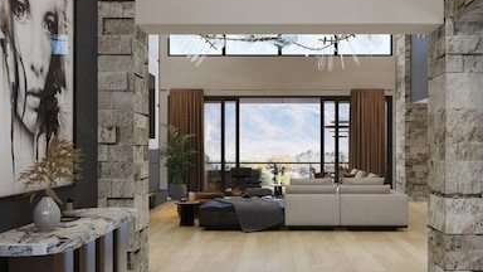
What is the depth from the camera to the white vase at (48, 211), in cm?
303.1
